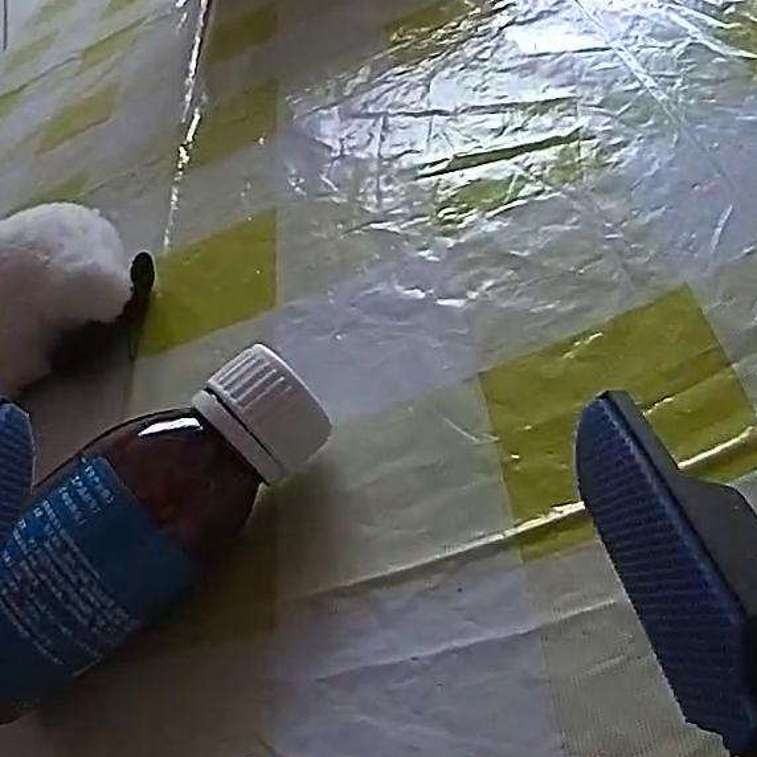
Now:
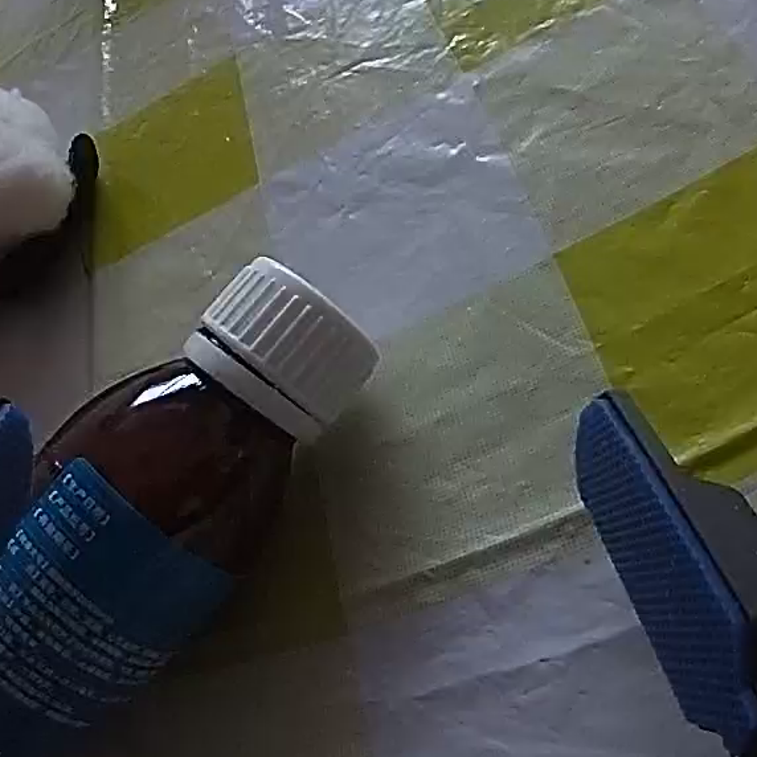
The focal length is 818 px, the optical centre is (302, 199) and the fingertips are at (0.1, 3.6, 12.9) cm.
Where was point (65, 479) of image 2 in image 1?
[87, 469]
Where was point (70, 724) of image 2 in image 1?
[48, 658]
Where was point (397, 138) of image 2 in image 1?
[384, 282]
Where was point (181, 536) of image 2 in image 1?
[164, 528]
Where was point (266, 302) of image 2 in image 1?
[259, 377]
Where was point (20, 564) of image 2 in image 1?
[40, 524]
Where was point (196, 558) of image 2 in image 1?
[173, 544]
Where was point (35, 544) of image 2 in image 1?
[54, 511]
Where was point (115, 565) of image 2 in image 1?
[110, 535]
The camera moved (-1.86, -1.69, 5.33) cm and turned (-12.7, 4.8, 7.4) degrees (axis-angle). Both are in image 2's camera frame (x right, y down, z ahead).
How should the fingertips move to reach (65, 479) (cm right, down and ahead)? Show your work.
Match in image 1: (87, 469)
Lens distortion: large, but it has little effect on this depth
Without the rotation = (87, 469) rotated by (12.7, -4.8, -7.4) degrees = (49, 312)
Shift in y = 312 - 479 = -167 px
Pixels from centre = 312 - 199 = 113 px
Depth = (focal length × move down - pixels from centre × move ahead) / shift = (818 × (-1.69) - 113 × 5.33) / (-167) = (-1382.42 - 602.29) / (-167) = -1984.71 / (-167) = 11.9 cm
Right of the camera ≈ -3.7 cm
Down from the camera ≈ 4.4 cm
From the fingertips = (right, down, depth) - fingertips = (-3.7, 4.4, 11.9) - (0.1, 3.6, 12.9) = (-3.8, 0.8, -1.0) cm
Between the fingers? maybe
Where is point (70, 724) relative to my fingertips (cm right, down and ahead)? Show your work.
Match in image 1: (48, 658)
Lens distortion: large, but it has little effect on this depth
Without the rotation = (48, 658) rotated by (12.7, -4.8, -7.4) degrees = (46, 481)
Shift in y = 481 - 724 = -243 px
Pixels from centre = 481 - 199 = 282 px
Depth = (focal length × move down - pixels from centre × move ahead) / shift = (818 × (-1.69) - 282 × 5.33) / (-243) = (-1382.42 - 1503.06) / (-243) = -2885.48 / (-243) = 11.9 cm
Right of the camera ≈ -4.1 cm
Down from the camera ≈ 9.3 cm
From the fingertips = (right, down, depth) - fingertips = (-4.1, 9.3, 11.9) - (0.1, 3.6, 12.9) = (-4.2, 5.7, -1.0) cm
Between the fingers? no
